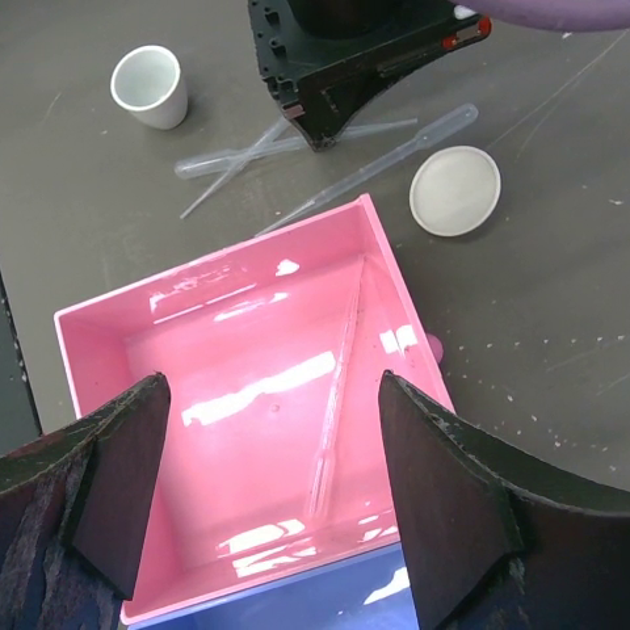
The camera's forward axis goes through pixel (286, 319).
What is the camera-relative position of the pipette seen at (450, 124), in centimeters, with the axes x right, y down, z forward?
(10.3, -12.2, 31.9)

